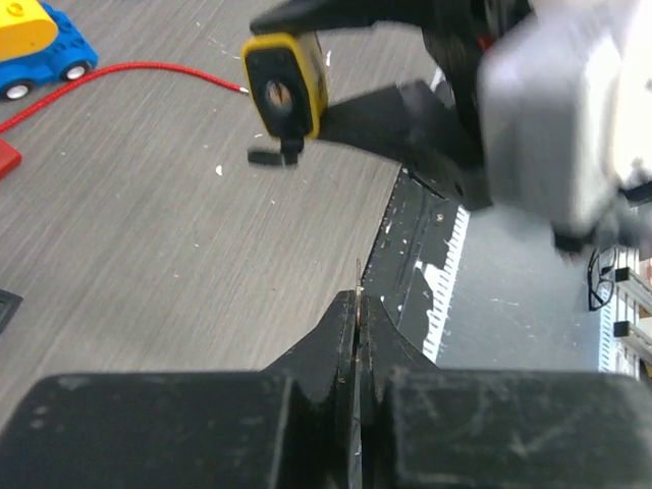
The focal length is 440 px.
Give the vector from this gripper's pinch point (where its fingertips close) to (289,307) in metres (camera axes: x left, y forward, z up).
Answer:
(0.045, 0.302, -0.045)

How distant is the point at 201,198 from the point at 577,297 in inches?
24.36

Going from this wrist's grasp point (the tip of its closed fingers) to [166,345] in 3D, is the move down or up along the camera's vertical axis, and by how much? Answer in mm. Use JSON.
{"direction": "down", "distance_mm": 68}

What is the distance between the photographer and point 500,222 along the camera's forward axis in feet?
2.150

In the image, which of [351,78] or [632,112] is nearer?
[632,112]

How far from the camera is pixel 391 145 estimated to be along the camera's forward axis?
195 millimetres

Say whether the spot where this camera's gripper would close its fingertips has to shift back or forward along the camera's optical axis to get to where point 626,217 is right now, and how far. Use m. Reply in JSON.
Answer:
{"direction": "back", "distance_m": 0.052}

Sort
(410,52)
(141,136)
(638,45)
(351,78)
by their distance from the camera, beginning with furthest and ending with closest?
(410,52) → (351,78) → (141,136) → (638,45)

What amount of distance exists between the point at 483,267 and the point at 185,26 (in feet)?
1.556

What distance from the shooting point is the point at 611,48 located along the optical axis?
82 mm

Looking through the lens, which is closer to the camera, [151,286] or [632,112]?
[632,112]

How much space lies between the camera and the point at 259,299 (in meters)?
0.438

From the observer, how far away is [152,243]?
0.404m

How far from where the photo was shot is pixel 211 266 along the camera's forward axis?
16.68 inches

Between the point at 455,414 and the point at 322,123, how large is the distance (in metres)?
0.200

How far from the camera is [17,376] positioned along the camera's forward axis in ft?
1.094

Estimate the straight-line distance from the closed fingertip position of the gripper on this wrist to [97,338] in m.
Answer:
0.292

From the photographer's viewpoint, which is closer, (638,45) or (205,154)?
(638,45)

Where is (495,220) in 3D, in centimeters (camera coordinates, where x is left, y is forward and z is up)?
(-25.9, 65.2, 3.7)

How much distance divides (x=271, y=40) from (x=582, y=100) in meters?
0.144

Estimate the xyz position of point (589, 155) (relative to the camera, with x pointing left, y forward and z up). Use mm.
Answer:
(-54, 85, 18)

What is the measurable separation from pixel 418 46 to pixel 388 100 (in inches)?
20.82

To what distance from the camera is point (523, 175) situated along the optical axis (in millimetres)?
97

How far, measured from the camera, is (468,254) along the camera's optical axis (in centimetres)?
60.0

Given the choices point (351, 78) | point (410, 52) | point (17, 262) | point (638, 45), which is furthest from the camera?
point (410, 52)

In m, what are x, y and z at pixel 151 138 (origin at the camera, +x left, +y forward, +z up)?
(0.164, 0.430, 0.101)

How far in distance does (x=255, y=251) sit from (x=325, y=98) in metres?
0.248
